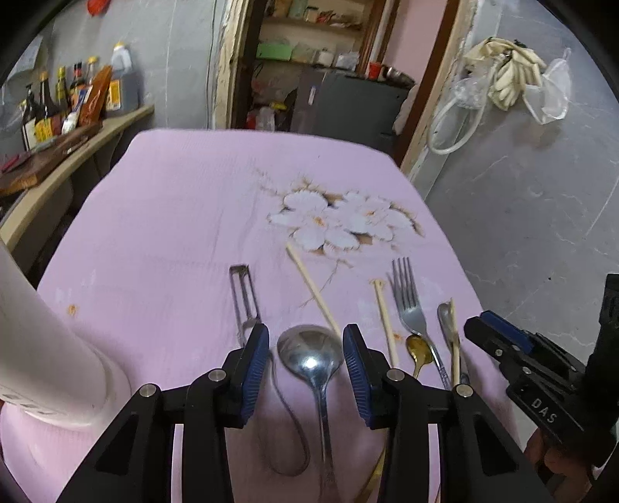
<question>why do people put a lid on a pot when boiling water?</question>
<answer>It traps heat so the water boils faster.</answer>
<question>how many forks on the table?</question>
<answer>one</answer>
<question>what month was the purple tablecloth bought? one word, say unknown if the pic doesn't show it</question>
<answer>Unknown</answer>
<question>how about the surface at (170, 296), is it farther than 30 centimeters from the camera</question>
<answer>no</answer>
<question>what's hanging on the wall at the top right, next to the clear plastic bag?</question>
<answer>pale rubber gloves</answer>
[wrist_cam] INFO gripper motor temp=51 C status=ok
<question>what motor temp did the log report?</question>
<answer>51 C</answer>
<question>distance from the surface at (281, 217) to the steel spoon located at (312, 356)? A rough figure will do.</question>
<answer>15 centimeters</answer>
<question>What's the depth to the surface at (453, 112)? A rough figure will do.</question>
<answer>58 centimeters</answer>
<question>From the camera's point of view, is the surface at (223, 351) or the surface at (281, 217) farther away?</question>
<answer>the surface at (281, 217)</answer>
